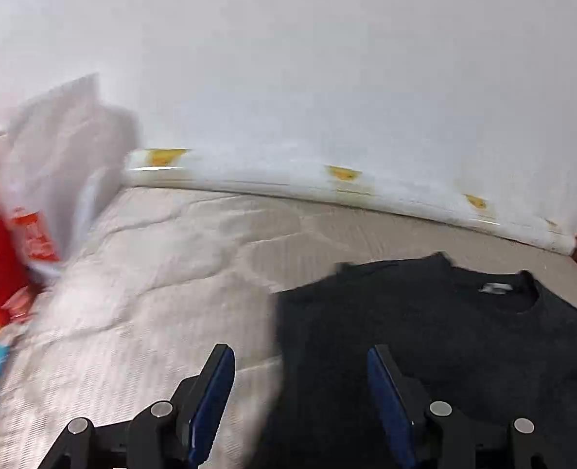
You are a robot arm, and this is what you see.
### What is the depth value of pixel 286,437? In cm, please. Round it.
15cm

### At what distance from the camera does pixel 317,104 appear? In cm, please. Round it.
40cm

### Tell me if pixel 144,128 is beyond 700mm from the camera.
nope

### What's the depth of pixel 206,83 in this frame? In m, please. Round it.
0.38m

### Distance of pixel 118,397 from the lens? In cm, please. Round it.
15cm

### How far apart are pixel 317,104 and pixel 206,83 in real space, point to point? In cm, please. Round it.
16cm

